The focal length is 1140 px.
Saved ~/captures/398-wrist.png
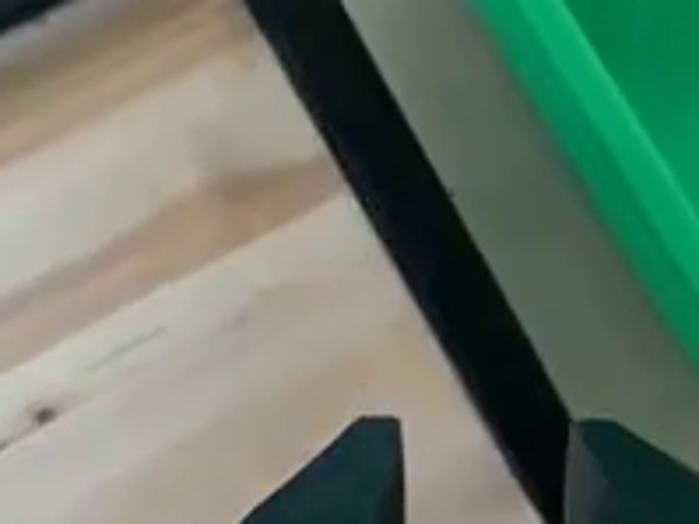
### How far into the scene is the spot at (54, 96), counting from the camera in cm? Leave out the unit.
36.5

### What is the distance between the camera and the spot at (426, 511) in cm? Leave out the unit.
34.6

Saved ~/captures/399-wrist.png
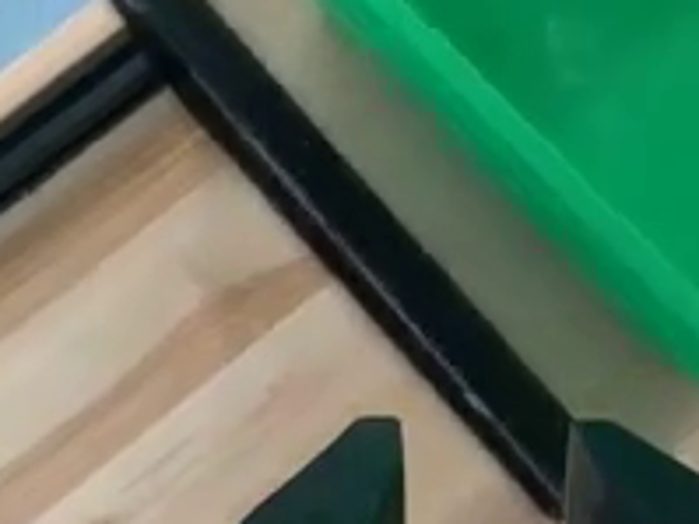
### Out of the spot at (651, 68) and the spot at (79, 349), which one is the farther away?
spot at (79, 349)

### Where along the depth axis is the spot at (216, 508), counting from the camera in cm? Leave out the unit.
38.8

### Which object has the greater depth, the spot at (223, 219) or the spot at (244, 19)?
spot at (223, 219)

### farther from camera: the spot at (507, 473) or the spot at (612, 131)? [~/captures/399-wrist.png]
spot at (507, 473)

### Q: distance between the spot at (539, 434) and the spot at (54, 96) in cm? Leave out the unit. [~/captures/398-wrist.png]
24.2

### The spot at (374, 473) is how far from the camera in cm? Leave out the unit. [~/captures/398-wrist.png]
9.1

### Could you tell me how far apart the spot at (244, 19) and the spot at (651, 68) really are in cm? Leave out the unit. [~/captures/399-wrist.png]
9.2

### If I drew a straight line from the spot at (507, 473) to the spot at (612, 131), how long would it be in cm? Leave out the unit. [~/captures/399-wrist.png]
16.9

